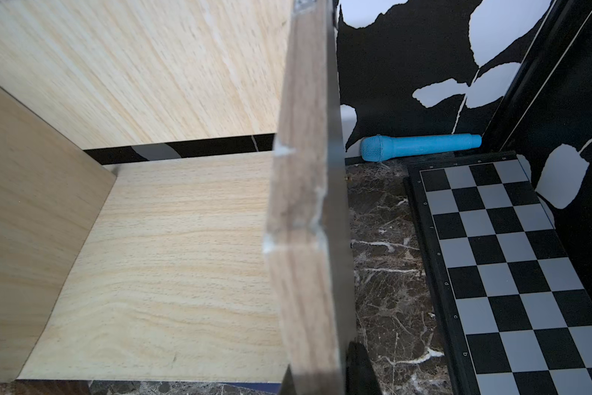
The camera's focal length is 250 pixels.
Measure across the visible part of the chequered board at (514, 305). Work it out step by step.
Real size ≈ 18.8 cm
Endpoints: (449, 339), (576, 274)
Size in the image = sqrt((576 - 449)^2 + (339 - 274)^2) = 143 px
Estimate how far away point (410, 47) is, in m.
0.349
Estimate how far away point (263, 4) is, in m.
0.110
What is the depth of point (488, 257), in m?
0.350
